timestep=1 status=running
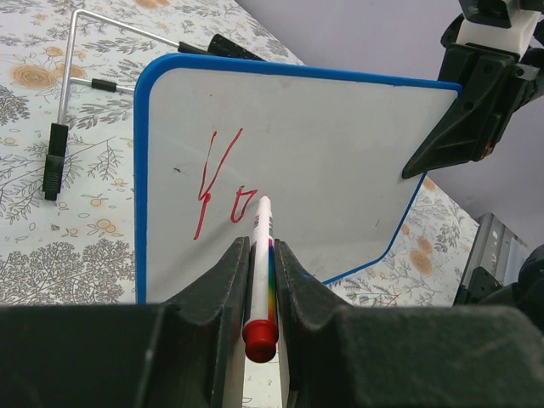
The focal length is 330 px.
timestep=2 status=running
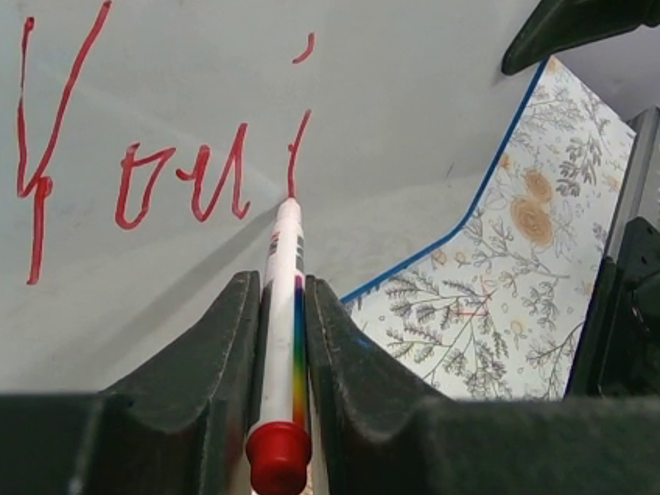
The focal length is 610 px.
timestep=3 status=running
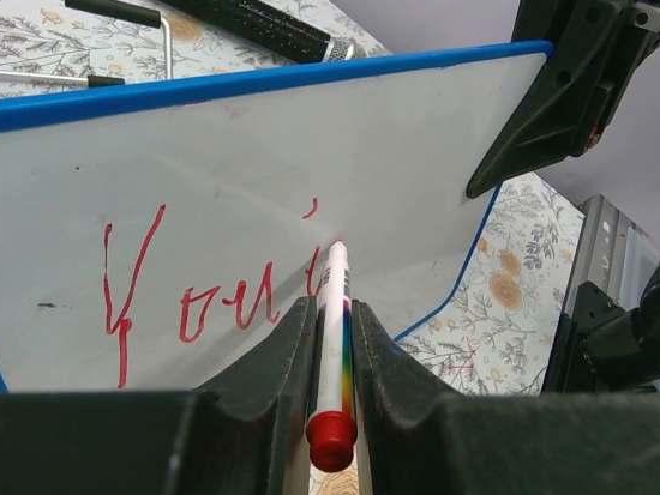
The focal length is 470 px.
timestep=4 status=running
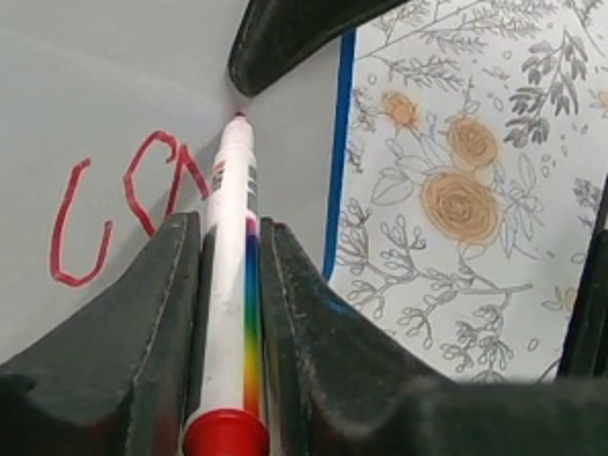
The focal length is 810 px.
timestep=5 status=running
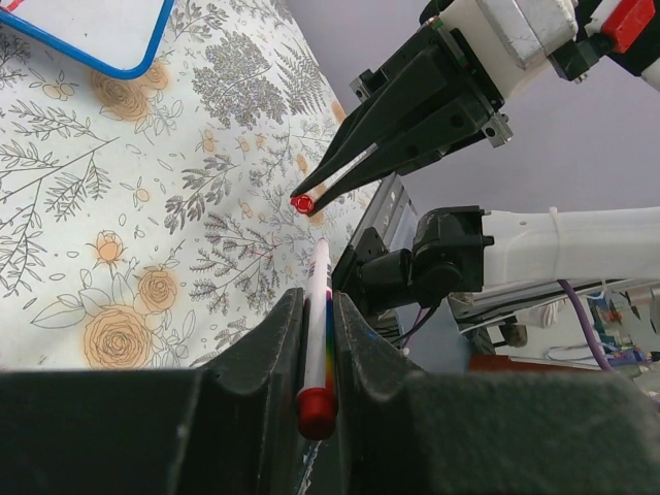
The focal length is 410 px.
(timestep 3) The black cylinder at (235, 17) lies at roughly 0.459 m from the camera.
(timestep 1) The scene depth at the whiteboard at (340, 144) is 0.242 m.
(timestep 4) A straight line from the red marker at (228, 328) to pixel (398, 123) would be 0.290 m long.
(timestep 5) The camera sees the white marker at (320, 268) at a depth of 0.169 m.
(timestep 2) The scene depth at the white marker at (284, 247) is 0.167 m.
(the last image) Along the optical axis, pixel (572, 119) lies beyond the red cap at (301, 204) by 0.309 m.
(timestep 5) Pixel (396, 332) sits 0.517 m from the camera.
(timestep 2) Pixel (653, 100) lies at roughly 0.655 m from the camera.
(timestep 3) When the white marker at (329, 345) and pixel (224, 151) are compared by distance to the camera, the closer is the white marker at (329, 345).
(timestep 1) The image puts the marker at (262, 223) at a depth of 0.168 m.
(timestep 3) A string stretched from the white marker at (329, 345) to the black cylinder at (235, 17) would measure 0.430 m.
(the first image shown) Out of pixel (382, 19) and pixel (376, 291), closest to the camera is pixel (376, 291).
